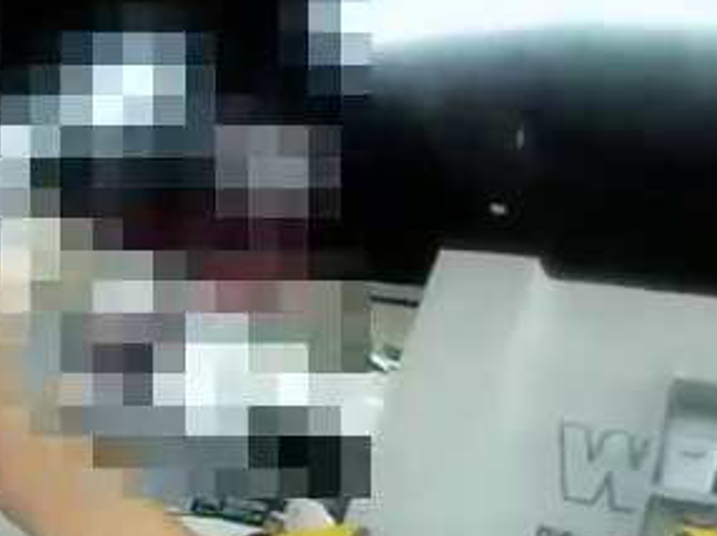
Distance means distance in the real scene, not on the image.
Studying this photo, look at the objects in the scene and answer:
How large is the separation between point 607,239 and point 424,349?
1414 mm

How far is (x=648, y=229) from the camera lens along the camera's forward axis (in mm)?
2861

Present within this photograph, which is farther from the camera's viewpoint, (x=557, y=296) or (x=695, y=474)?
(x=557, y=296)

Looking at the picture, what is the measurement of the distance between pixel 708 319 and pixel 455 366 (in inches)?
66.96

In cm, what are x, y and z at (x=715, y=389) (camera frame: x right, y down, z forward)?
(172.4, 61.5, 211.6)

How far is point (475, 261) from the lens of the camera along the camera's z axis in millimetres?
3695

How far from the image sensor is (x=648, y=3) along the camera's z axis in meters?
1.49

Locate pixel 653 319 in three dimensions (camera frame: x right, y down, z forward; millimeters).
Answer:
(1870, 334, 2998)

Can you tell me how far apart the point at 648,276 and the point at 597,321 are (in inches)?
19.10

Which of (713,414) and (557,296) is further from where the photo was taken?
(557,296)

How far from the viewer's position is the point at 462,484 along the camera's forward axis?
3.04 m

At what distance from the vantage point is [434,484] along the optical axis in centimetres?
310.2

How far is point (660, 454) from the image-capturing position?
6.677 ft

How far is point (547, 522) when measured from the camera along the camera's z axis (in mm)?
2688

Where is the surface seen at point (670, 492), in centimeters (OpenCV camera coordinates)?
(132.8, 102.4, 189.5)

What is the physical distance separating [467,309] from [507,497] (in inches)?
50.47

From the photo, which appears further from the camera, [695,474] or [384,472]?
[384,472]

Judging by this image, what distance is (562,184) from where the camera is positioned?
295.0 centimetres

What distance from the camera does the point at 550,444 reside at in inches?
114.59

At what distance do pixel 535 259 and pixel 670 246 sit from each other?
97.4cm

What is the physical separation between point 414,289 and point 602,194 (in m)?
1.86
